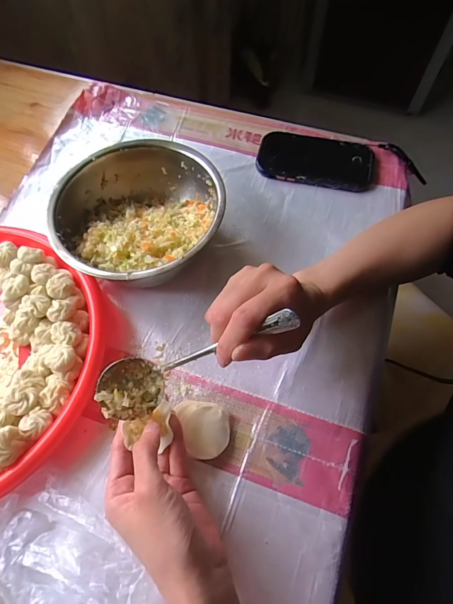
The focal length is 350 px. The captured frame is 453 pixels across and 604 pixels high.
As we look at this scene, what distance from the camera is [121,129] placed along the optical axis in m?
0.532

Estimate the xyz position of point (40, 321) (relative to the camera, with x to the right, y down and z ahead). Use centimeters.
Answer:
(-19.2, 2.0, 35.9)

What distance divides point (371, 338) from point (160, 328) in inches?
9.02

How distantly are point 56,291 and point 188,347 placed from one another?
0.494ft

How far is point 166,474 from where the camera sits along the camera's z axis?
0.981ft

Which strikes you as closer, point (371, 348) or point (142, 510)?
point (142, 510)

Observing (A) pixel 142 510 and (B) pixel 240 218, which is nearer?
(A) pixel 142 510

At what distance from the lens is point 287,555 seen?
0.954 ft

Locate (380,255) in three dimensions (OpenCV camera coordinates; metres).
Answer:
(0.155, -0.047, 0.352)

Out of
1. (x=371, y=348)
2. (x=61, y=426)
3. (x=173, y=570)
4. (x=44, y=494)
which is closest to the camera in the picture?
(x=173, y=570)

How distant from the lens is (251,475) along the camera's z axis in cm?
32.0

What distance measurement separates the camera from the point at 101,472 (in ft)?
1.060

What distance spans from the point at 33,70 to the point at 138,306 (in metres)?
0.519

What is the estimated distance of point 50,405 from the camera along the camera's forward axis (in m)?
0.324

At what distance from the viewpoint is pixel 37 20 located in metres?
0.844

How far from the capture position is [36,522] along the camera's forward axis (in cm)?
29.7

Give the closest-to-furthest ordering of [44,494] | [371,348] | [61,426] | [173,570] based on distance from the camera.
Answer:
[173,570] → [44,494] → [61,426] → [371,348]

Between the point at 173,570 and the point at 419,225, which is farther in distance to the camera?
the point at 419,225

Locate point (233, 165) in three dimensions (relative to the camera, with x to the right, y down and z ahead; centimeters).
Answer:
(1.0, -19.3, 49.5)

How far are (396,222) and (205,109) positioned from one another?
0.353 m

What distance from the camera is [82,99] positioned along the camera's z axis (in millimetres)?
550

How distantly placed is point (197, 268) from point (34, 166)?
0.980 ft

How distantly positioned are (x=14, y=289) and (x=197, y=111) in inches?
15.21
